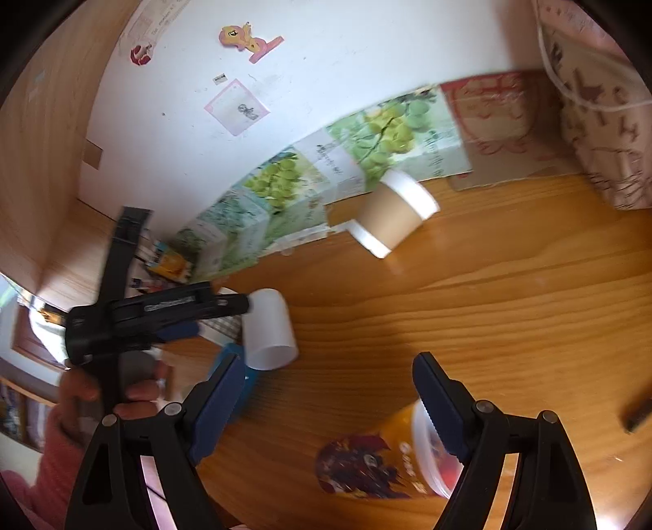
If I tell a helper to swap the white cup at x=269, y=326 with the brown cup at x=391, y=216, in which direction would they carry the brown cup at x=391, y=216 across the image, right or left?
Left
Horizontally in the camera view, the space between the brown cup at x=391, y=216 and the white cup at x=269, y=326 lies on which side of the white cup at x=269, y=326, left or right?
Right
